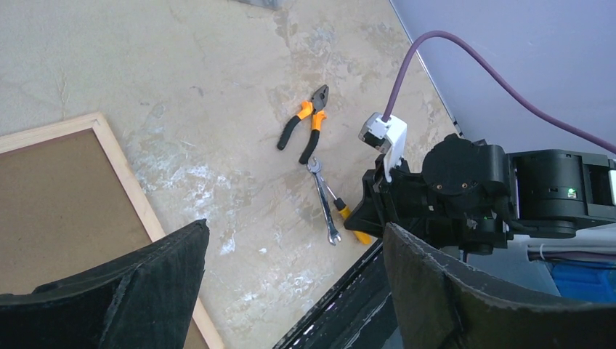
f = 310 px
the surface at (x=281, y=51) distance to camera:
494 millimetres
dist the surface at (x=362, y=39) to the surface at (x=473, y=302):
608 millimetres
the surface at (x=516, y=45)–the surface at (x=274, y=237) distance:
583 millimetres
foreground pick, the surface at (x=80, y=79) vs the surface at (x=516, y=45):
The surface at (x=80, y=79)
